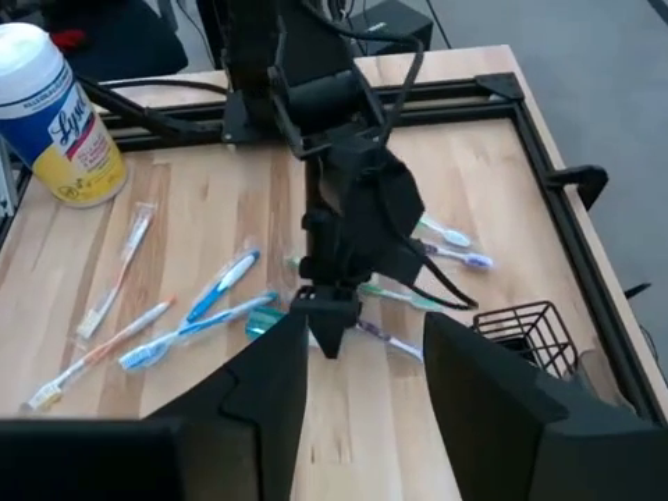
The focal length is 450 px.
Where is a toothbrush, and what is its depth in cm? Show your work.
Pixel: (148, 354)
Endpoints: (123, 367), (274, 291)
Apparent span = sqrt((274 - 123)^2 + (367 - 291)^2) = 169 px
Real span ≈ 18.5 cm
Depth = focal length * real span / apparent span = 450 * 18.5 / 169 = 49.3 cm
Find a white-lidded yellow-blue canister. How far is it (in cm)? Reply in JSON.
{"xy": [9, 68], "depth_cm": 47.2}
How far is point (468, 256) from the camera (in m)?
0.534
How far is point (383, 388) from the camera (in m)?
0.466
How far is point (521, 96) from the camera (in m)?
0.658
